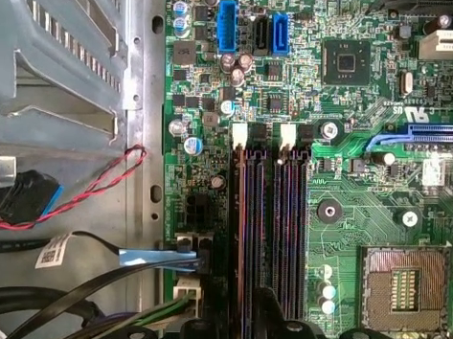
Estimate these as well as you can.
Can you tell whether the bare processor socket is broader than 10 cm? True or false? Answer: false
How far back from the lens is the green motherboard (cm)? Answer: about 18.5 cm
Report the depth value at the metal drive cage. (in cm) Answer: about 8.0 cm
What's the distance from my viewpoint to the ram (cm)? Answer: about 17.3 cm
